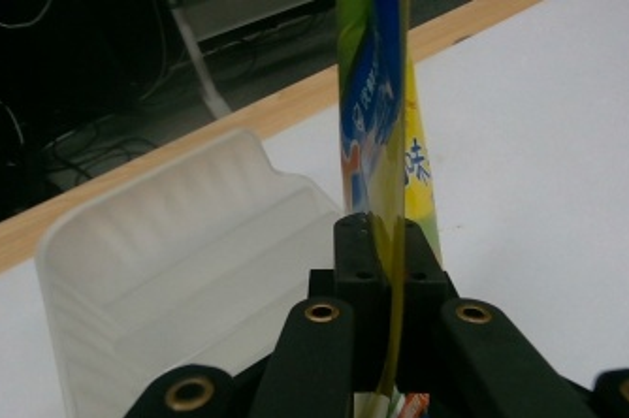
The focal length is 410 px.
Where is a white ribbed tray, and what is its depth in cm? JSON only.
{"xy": [176, 260], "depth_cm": 25.3}
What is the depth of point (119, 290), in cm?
23.4
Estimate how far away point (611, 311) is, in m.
0.227
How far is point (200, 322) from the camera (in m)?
0.252
